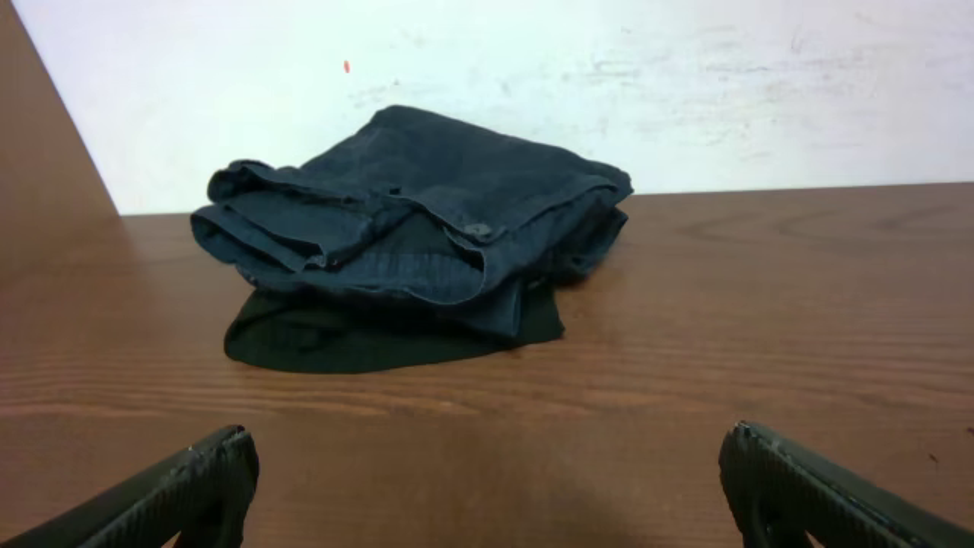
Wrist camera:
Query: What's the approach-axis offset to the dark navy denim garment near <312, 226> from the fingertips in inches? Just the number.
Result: 9.1
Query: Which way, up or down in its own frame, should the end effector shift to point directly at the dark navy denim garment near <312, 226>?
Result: down
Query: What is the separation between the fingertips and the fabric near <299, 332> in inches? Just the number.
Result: 12.3
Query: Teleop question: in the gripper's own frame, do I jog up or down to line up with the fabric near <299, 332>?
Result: down
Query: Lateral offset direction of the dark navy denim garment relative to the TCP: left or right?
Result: left
